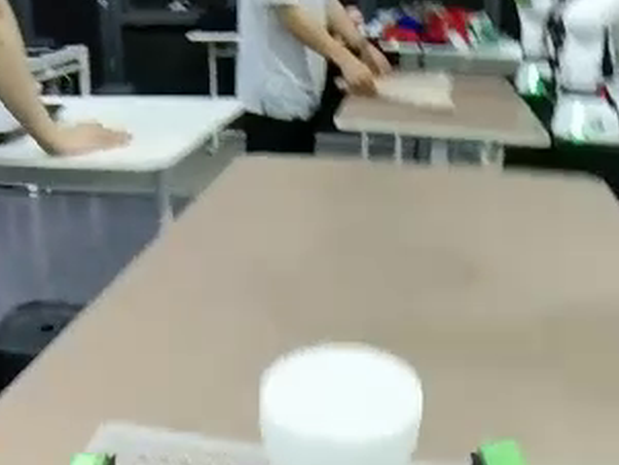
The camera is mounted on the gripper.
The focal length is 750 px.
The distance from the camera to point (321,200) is 999 mm.
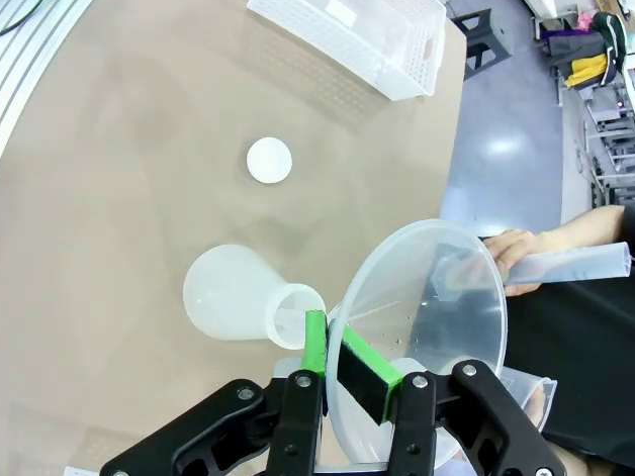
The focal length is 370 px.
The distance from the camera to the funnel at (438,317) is 200 mm.
